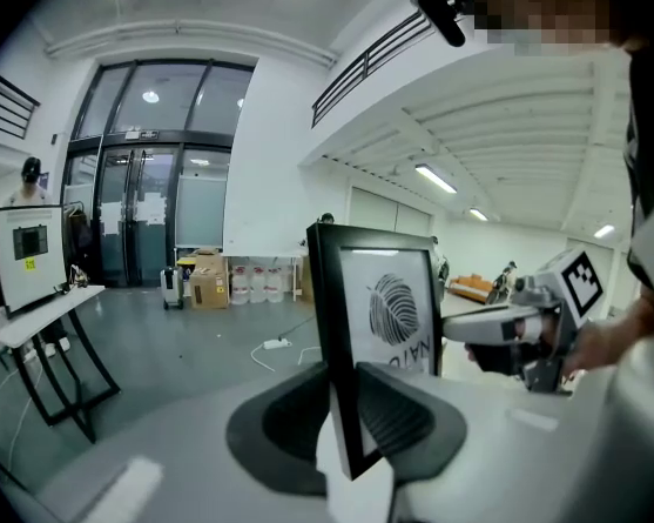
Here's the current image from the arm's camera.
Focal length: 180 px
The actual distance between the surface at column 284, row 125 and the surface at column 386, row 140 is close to 188 centimetres.
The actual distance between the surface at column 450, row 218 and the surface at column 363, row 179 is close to 400 centimetres.
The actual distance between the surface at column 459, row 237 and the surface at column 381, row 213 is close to 332 centimetres.
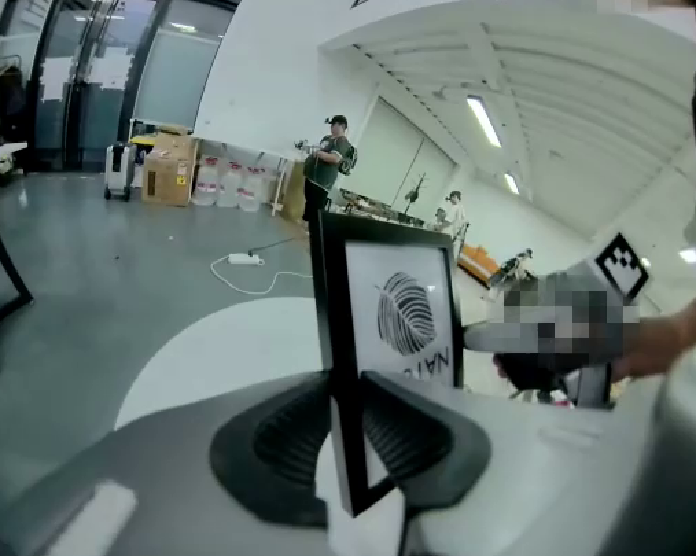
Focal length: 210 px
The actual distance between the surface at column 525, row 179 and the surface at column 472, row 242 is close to 239 centimetres.
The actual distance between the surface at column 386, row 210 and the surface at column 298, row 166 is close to 245 centimetres.
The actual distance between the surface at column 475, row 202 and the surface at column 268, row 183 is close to 574 centimetres.
